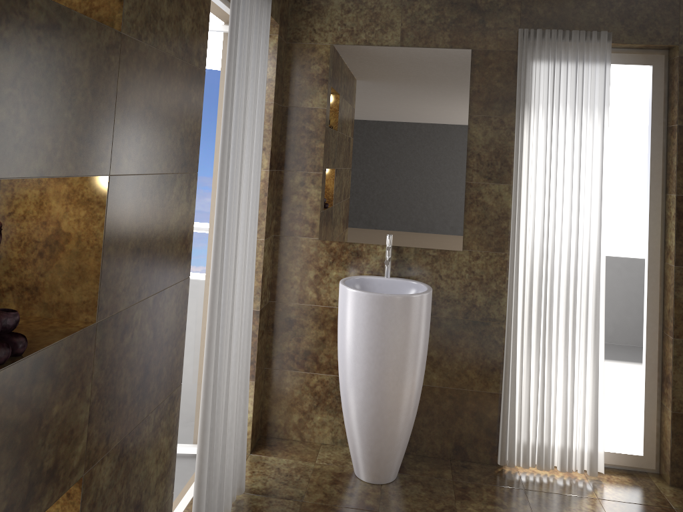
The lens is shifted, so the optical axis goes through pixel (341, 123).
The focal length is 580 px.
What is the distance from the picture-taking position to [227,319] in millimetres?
2251

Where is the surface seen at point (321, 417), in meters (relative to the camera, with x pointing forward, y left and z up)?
(3.06, 0.10, -1.56)

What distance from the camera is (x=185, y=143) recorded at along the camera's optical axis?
1.88 metres

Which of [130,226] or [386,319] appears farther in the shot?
[386,319]

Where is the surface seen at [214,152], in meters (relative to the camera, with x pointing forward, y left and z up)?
(2.99, 0.66, -0.15)

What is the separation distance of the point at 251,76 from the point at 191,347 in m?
1.46

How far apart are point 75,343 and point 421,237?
204cm

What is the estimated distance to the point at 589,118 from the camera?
2999mm

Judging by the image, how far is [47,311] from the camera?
141cm

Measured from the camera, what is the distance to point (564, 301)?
9.59 feet

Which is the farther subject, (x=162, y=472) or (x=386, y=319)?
(x=386, y=319)

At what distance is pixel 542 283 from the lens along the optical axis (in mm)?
2936

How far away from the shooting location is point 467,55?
3.10 m

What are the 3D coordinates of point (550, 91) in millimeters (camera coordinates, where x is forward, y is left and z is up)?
(3016, -1094, 167)

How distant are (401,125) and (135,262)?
71.6 inches

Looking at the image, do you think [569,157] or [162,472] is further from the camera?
[569,157]

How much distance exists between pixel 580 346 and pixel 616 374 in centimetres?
200

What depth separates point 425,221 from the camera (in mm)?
3065

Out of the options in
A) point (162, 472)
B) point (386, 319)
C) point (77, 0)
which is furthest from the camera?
point (386, 319)

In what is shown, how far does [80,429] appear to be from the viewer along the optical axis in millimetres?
1350

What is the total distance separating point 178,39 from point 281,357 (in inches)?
80.0

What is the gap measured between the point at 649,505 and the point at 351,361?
1.52m

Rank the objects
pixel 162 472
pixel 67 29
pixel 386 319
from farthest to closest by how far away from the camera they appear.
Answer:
pixel 386 319 → pixel 162 472 → pixel 67 29
